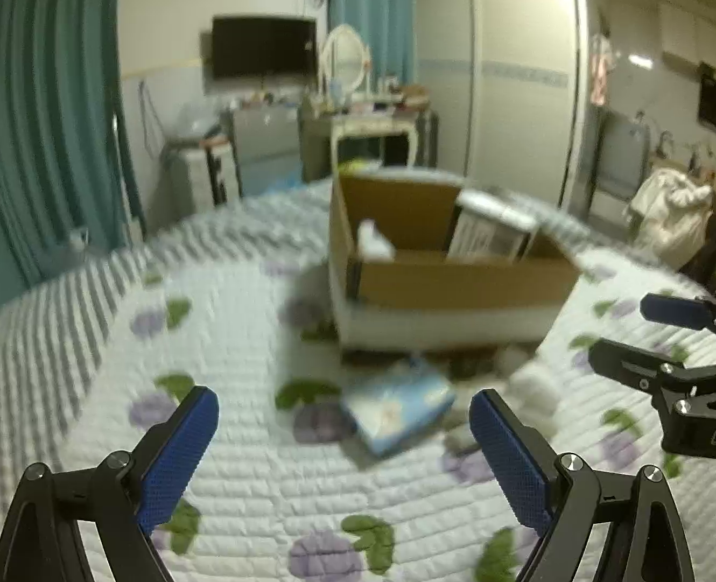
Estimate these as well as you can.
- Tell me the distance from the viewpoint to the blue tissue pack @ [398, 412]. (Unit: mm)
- 220 mm
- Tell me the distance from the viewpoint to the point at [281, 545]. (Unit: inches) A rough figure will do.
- 6 in
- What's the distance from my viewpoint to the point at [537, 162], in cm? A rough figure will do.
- 197 cm
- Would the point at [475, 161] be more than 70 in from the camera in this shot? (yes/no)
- yes
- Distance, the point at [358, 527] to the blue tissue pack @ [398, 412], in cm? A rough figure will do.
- 9 cm
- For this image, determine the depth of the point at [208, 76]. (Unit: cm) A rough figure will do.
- 153 cm
